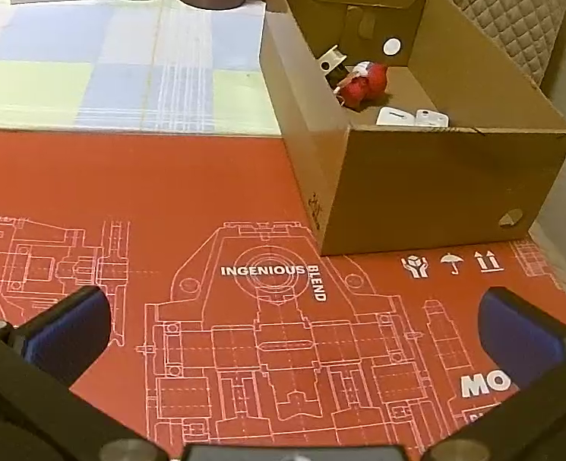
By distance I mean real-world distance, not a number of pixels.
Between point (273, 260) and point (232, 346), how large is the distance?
0.092m

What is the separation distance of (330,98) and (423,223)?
0.447ft

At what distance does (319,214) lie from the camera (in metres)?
0.468

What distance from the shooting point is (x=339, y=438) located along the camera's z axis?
0.356 m

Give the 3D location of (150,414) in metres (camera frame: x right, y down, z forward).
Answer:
(-0.085, 0.121, 0.348)

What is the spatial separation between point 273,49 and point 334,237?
26.1cm

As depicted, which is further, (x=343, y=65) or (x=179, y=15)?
(x=179, y=15)

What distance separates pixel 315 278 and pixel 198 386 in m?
0.136

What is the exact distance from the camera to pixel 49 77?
0.609 m

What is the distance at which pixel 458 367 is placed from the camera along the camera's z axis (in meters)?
0.408

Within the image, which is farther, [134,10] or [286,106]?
[134,10]

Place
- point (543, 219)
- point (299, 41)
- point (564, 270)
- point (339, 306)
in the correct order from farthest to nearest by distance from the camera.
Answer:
point (543, 219) > point (564, 270) > point (299, 41) > point (339, 306)

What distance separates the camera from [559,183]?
3.718 feet

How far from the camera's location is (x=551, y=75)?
1114 mm

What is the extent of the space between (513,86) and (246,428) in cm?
40.2

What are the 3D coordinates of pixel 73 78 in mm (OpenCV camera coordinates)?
(-247, -172, 614)

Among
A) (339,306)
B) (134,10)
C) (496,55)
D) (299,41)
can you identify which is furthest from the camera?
(134,10)

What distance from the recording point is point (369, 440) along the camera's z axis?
357mm

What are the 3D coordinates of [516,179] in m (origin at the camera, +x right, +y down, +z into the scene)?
(0.200, -0.040, 0.456)

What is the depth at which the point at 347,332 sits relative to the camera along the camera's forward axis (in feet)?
1.382

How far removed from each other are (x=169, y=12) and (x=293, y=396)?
60.4 cm

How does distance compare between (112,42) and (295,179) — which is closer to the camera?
(295,179)

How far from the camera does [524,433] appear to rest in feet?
0.217
